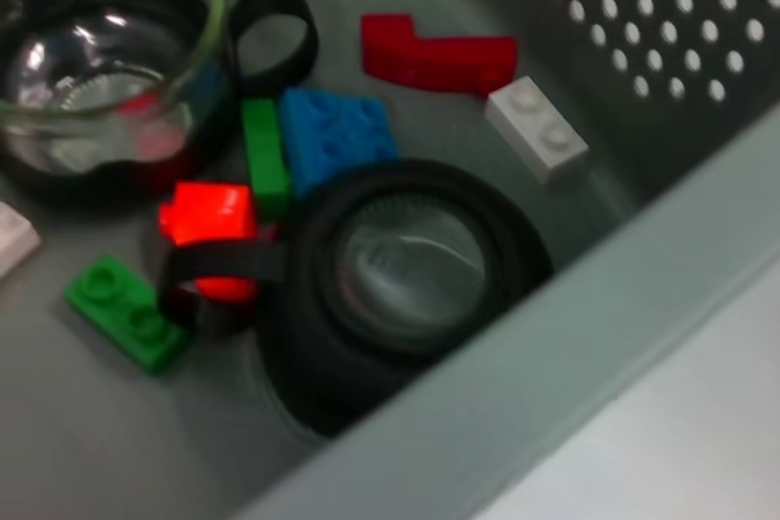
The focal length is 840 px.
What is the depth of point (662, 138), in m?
0.245
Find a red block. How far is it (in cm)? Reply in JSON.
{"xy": [473, 65], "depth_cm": 26.7}
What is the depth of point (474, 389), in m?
0.068
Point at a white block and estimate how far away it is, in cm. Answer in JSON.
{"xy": [528, 120], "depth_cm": 26.2}
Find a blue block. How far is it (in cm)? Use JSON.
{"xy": [335, 134], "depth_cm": 24.6}
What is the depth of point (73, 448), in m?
0.217
